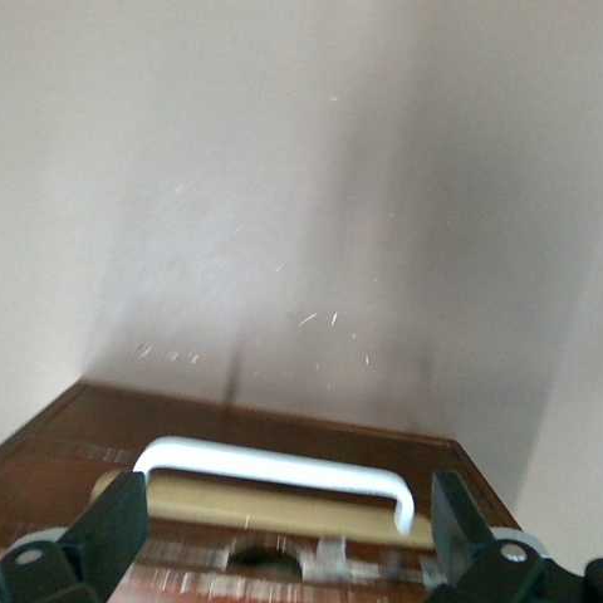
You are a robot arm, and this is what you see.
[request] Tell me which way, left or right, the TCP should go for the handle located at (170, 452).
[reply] left
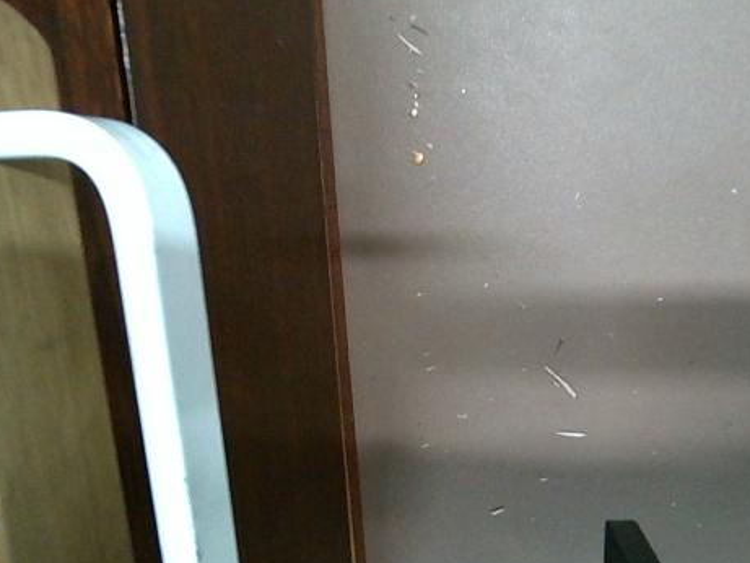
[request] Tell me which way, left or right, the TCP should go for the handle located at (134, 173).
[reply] left
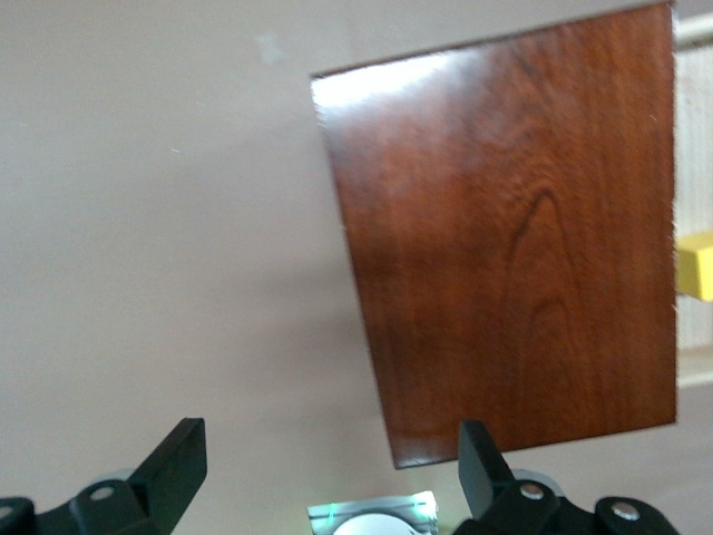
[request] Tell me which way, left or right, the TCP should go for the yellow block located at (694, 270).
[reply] right
